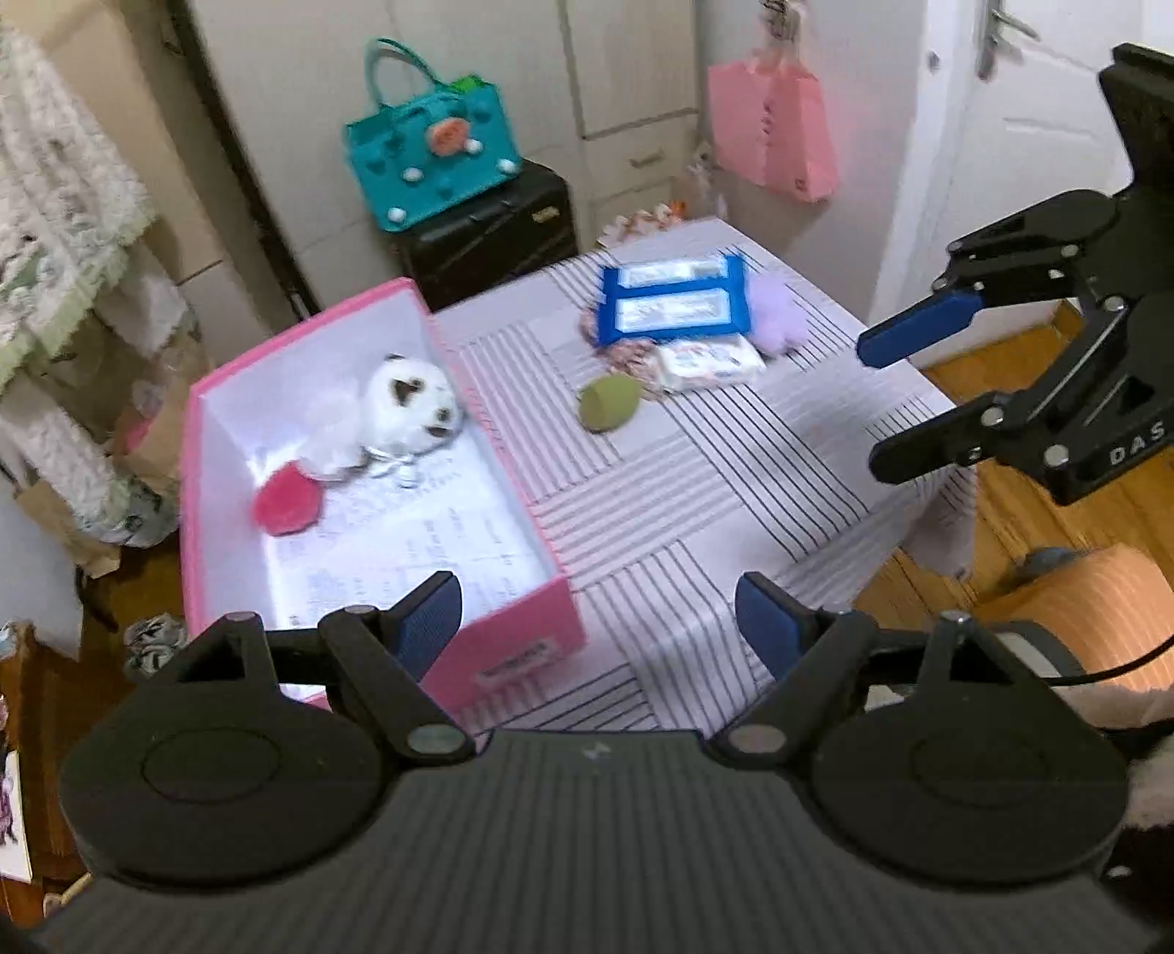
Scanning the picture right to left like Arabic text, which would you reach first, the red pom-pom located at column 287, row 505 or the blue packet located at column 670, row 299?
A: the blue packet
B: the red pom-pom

A

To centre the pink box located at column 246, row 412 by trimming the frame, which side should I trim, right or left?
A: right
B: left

A

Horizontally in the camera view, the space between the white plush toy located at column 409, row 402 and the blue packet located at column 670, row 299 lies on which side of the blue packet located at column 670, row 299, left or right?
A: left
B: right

A

